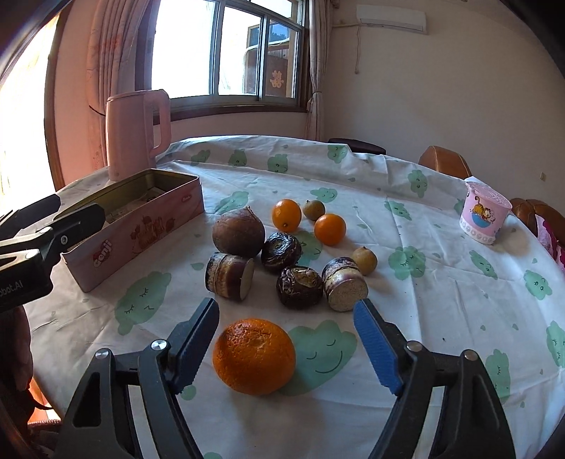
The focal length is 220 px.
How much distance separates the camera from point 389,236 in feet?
0.811

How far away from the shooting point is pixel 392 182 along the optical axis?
0.365 metres

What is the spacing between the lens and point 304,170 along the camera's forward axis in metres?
0.404

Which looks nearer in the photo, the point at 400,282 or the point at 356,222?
the point at 400,282

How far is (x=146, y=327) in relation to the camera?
13.1cm

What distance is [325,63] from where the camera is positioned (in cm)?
169.6

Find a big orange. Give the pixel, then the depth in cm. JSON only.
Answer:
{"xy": [253, 355], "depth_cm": 9.5}

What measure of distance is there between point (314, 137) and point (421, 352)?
2.443 m

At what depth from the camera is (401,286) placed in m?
0.178

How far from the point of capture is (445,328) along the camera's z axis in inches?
5.46

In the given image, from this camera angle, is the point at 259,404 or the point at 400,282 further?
the point at 400,282

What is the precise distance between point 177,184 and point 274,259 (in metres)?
0.217

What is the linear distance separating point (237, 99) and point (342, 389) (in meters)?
1.836

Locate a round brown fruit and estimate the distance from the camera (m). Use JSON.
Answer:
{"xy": [238, 231], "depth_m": 0.176}

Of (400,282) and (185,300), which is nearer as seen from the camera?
(185,300)

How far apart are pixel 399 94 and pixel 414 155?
2.320 ft

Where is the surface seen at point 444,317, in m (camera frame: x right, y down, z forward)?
(0.144, 0.067, 0.148)

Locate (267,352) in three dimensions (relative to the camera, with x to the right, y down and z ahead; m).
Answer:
(-0.008, 0.054, 0.098)

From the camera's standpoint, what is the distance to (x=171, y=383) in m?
0.054
